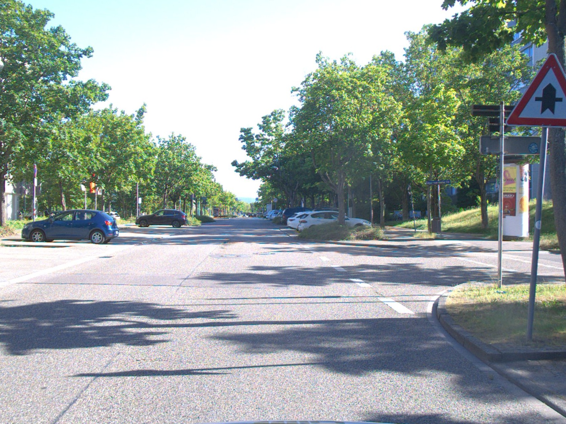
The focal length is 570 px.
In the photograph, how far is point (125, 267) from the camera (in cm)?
1516

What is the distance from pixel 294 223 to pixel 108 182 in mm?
15327

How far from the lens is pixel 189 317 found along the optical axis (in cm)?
804

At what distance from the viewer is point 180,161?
7766cm

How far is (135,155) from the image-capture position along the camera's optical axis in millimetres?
43420

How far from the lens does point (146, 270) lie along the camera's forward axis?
46.6 ft

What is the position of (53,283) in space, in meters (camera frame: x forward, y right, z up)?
(11.78, -4.77, -1.43)

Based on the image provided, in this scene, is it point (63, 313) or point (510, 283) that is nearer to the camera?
point (63, 313)

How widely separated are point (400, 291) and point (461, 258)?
29.1 ft

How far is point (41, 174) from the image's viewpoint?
1140 inches

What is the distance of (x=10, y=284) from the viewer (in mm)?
11741

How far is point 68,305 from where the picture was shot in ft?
29.7

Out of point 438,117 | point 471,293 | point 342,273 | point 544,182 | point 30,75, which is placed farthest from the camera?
point 544,182

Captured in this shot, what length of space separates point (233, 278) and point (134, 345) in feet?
20.1

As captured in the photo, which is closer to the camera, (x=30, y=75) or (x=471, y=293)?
(x=471, y=293)

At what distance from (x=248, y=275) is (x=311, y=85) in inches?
824

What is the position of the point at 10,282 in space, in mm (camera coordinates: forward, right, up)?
(12006, -5791, -1419)

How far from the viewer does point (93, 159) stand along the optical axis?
118 feet

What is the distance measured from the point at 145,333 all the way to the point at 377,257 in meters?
13.3

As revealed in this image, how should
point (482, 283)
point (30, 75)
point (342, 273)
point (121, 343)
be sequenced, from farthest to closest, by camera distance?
point (30, 75), point (342, 273), point (482, 283), point (121, 343)

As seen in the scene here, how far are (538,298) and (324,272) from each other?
567cm

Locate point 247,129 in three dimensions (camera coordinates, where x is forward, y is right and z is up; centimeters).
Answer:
(6476, -400, 895)
